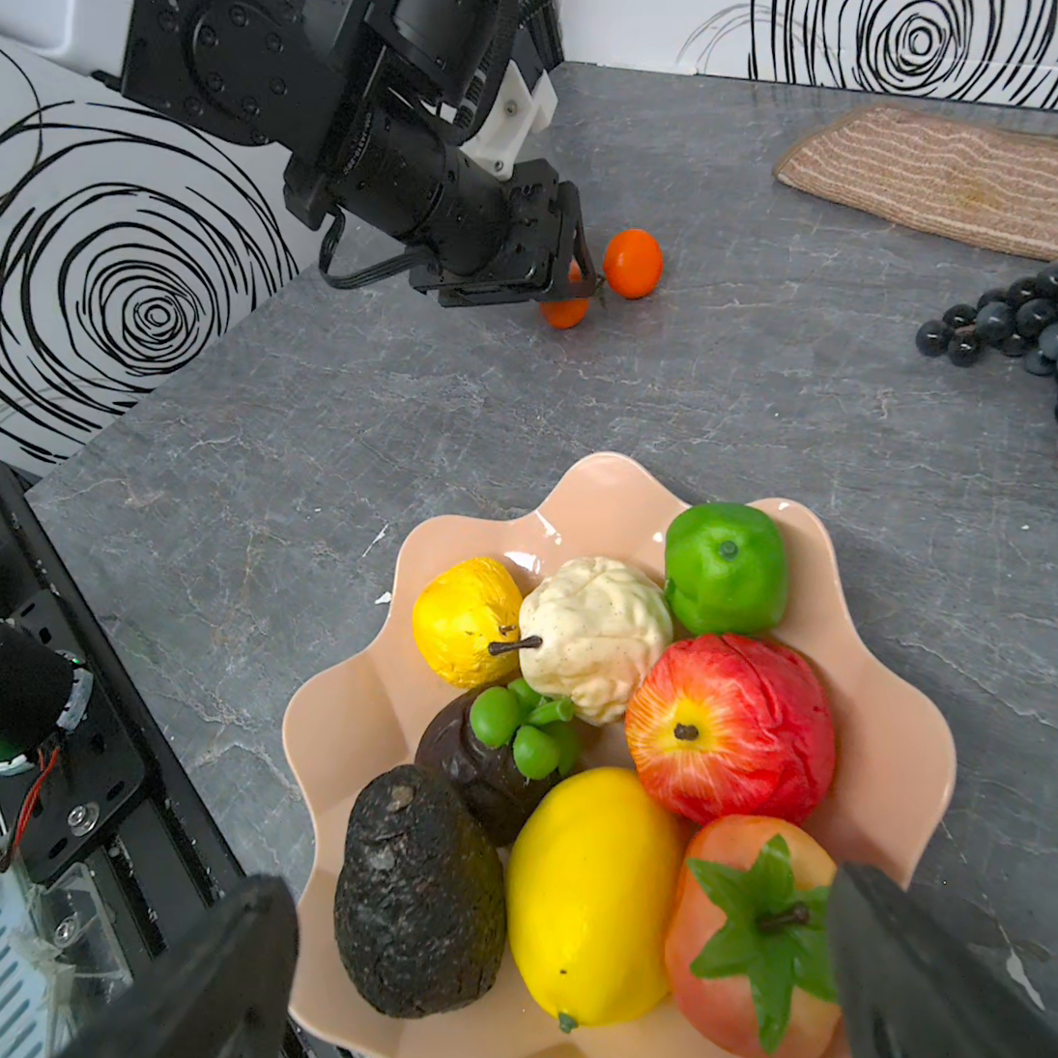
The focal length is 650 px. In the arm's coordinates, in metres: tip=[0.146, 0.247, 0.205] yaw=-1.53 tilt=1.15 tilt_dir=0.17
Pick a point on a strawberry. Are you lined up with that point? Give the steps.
Strawberry: pixel (747, 949)
Spot straight below the gripper: (665, 981)
Gap right in the picture ≈ 0.024 m
Gap up in the picture ≈ 0.005 m
Picture right, in the arm's axes = (cos(yaw), sin(yaw)) = (cos(-1.53), sin(-1.53)) = (0.041, -0.999)
Picture up, in the arm's axes = (-sin(yaw), cos(yaw)) = (0.999, 0.041)
Move = gap right × picture right + gap up × picture up = 0.024 × (0.041, -0.999) + 0.005 × (0.999, 0.041) = (0.006, -0.024) m
New position = tip + move = (0.146, 0.247) + (0.006, -0.024) = (0.152, 0.223) m
Length of the move = √(0.006² + (-0.024)²) = 0.025 m
Lined up (within 0.02 m)? 0.025 ≥ 0.02, so no
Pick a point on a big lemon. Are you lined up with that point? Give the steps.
Big lemon: pixel (591, 899)
Spot straight below the gripper: (665, 981)
Gap right in the picture ≈ -0.022 m
Gap up in the picture ≈ 0.023 m
Picture right, in the arm's axes = (cos(yaw), sin(yaw)) = (cos(-1.53), sin(-1.53)) = (0.041, -0.999)
Picture up, in the arm's axes = (-sin(yaw), cos(yaw)) = (0.999, 0.041)
Move = gap right × picture right + gap up × picture up = -0.022 × (0.041, -0.999) + 0.023 × (0.999, 0.041) = (0.022, 0.023) m
New position = tip + move = (0.146, 0.247) + (0.022, 0.023) = (0.168, 0.270) m
Length of the move = √(0.022² + 0.023²) = 0.032 m
Lined up (within 0.02 m)? 0.032 ≥ 0.02, so no
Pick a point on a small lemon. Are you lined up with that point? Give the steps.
Small lemon: pixel (464, 620)
Spot straight below the gripper: (665, 981)
Gap right in the picture ≈ -0.072 m
Gap up in the picture ≈ 0.124 m
Picture right, in the arm's axes = (cos(yaw), sin(yaw)) = (cos(-1.53), sin(-1.53)) = (0.041, -0.999)
Picture up, in the arm's axes = (-sin(yaw), cos(yaw)) = (0.999, 0.041)
Move = gap right × picture right + gap up × picture up = -0.072 × (0.041, -0.999) + 0.124 × (0.999, 0.041) = (0.121, 0.077) m
New position = tip + move = (0.146, 0.247) + (0.121, 0.077) = (0.267, 0.324) m
Length of the move = √(0.121² + 0.077²) = 0.143 m
Lined up (within 0.02 m)? 0.143 ≥ 0.02, so no
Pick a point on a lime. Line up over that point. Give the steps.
Lime: pixel (725, 568)
Spot straight below the gripper: (665, 981)
Gap right in the picture ≈ 0.037 m
Gap up in the picture ≈ 0.114 m
Picture right, in the arm's axes = (cos(yaw), sin(yaw)) = (cos(-1.53), sin(-1.53)) = (0.041, -0.999)
Picture up, in the arm's axes = (-sin(yaw), cos(yaw)) = (0.999, 0.041)
Move = gap right × picture right + gap up × picture up = 0.037 × (0.041, -0.999) + 0.114 × (0.999, 0.041) = (0.115, -0.032) m
New position = tip + move = (0.146, 0.247) + (0.115, -0.032) = (0.261, 0.215) m
Length of the move = √(0.115² + (-0.032)²) = 0.119 m
Lined up to begin with (within 0.02 m)? 0.119 ≥ 0.02, so no
